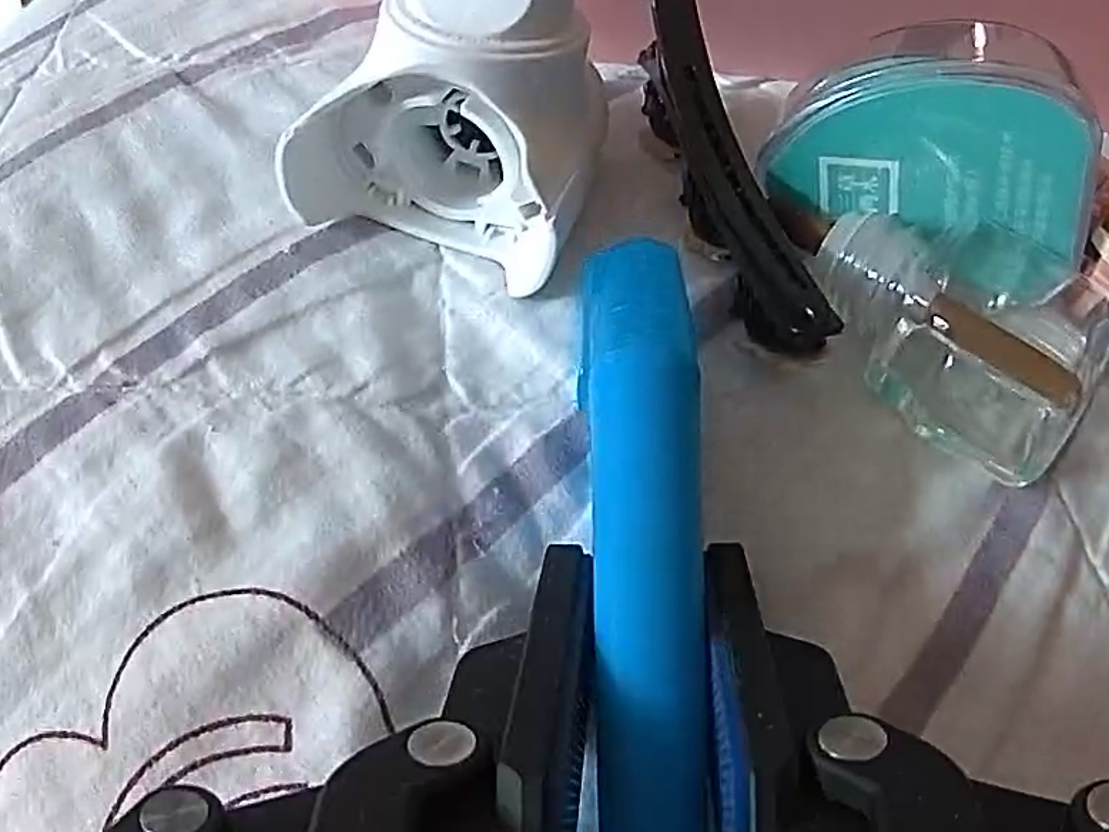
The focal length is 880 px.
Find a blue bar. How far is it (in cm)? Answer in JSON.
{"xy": [640, 493], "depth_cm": 10.5}
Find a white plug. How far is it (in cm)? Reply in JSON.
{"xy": [455, 108], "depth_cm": 14.1}
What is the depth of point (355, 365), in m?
0.136
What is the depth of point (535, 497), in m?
0.126
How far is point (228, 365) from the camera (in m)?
0.131
